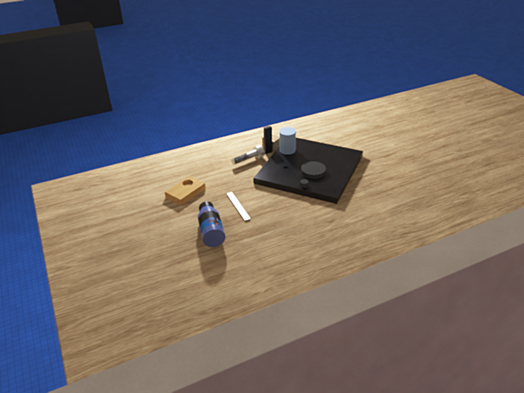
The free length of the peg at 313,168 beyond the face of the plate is 1.0 centimeters.
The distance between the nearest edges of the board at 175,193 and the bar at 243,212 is 5.4 centimeters.
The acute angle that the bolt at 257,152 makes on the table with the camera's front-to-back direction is 55°.
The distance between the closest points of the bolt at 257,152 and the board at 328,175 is 1.9 centimeters.
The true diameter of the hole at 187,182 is 2.4 centimeters.
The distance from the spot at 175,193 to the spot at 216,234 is 18.2 centimeters.
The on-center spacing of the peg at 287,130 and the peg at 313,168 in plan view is 10.9 centimeters.
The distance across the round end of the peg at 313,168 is 5.5 centimeters.
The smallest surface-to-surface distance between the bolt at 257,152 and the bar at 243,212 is 9.8 centimeters.
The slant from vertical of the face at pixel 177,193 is 89°.
